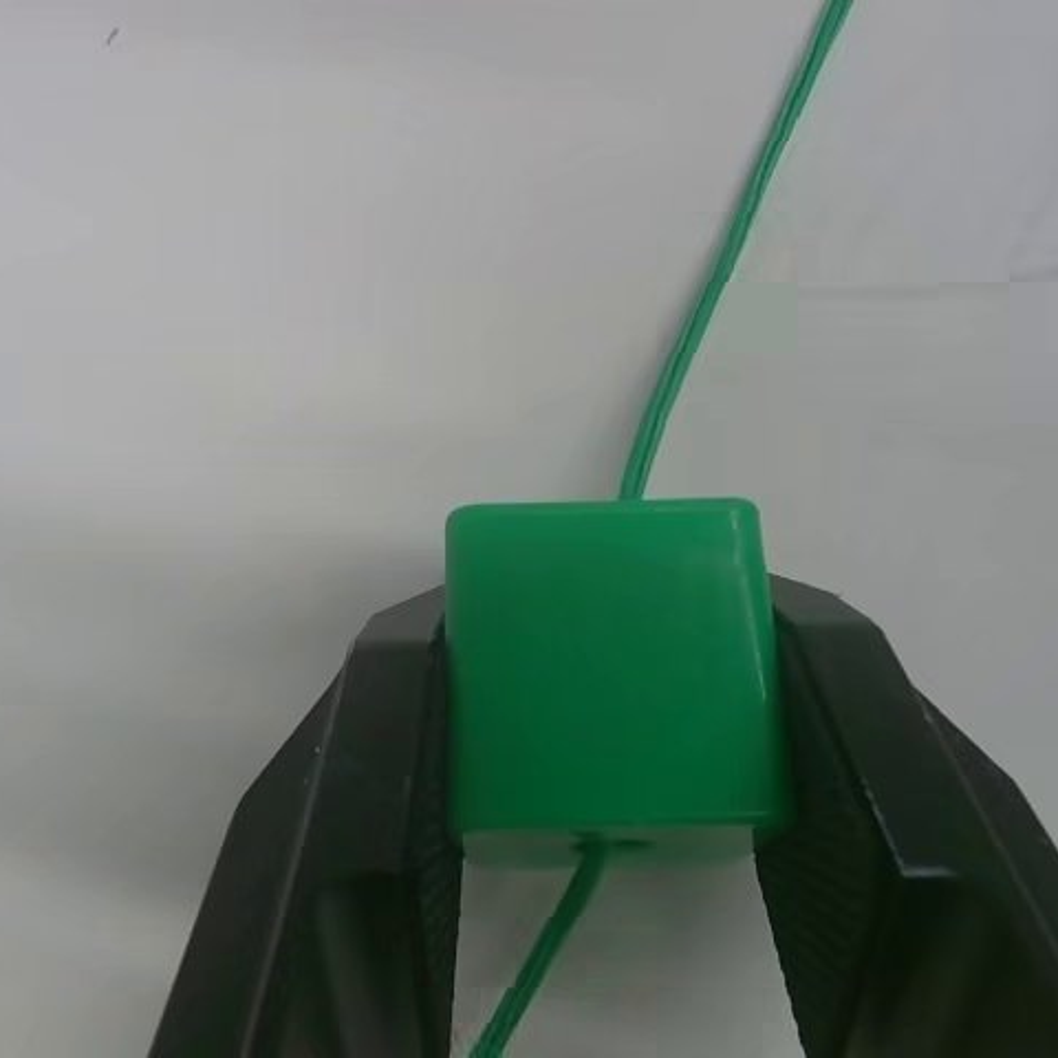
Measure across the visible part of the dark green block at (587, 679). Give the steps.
Actual span ≈ 2.7 cm
Edge pixels: (452, 685), (772, 673)
Apparent span = √((772 − 452)² + (685 − 673)²) = 320 px
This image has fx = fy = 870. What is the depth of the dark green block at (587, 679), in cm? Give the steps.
Depth = focal length × actual span / apparent span = 870 × 2.7 / 320 = 7.3 cm
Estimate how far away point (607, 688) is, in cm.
7.2
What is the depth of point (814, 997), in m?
0.070
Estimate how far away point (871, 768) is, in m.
0.061
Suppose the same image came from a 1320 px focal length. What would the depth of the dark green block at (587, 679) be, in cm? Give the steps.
Depth = focal length × actual span / apparent span = 1320 × 2.7 / 320 = 11.1 cm
